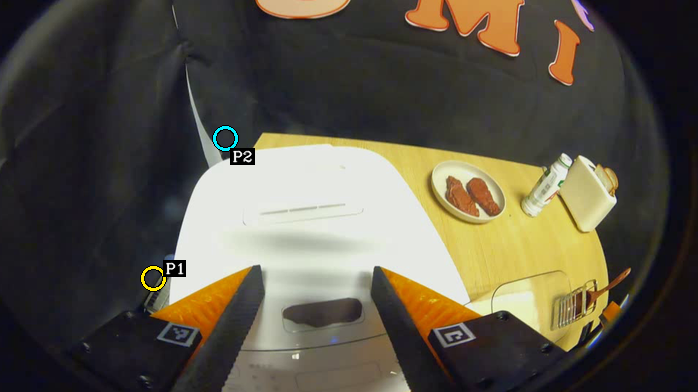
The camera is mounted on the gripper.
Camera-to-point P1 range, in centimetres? The camera is 60.1 centimetres from point P1.
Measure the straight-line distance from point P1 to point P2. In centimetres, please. My estimate is 70.6 centimetres.
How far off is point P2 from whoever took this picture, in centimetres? I'd say 79.0 centimetres.
